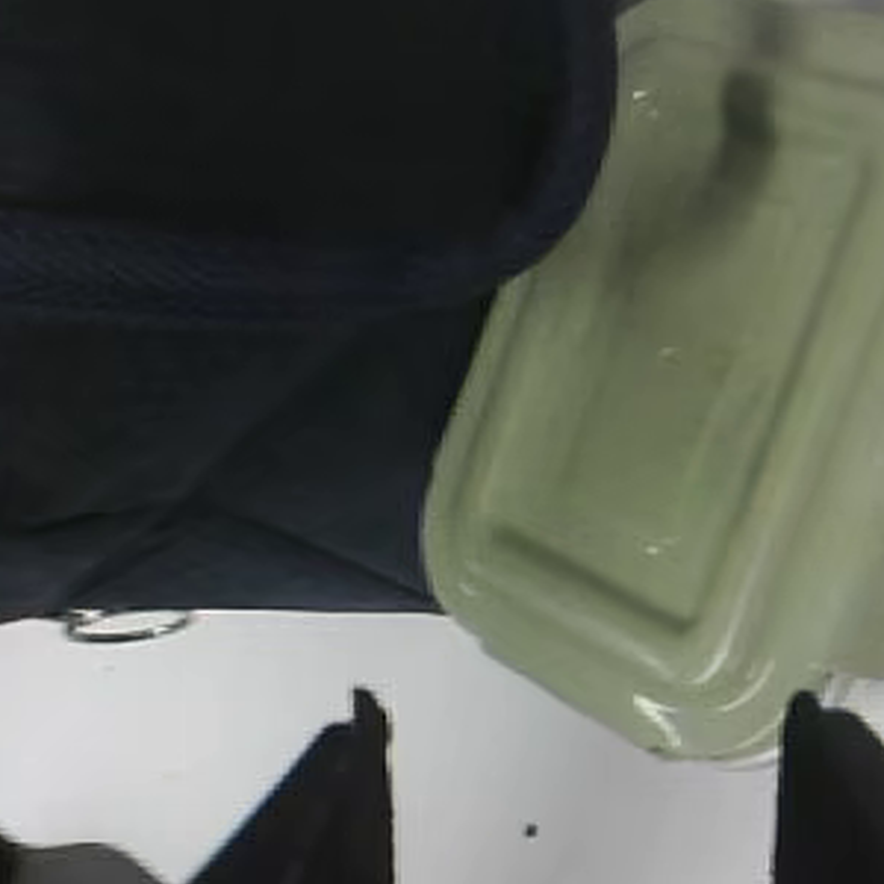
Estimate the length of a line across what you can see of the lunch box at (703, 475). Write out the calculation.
Physical span ≈ 14.5 cm
Edges: (606, 725), (882, 16)
Apparent span = sqrt((882 - 606)^2 + (725 - 16)^2) = 761 px
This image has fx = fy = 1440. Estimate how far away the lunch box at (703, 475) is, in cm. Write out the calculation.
Distance from the camera = focal length * physical span / apparent span = 1440 * 14.5 / 761 = 27.4 cm
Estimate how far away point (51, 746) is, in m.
0.48
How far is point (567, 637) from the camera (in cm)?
29.0
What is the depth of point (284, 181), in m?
0.24
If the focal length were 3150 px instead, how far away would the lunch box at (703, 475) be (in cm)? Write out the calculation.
Distance from the camera = focal length * physical span / apparent span = 3150 * 14.5 / 761 = 60.0 cm
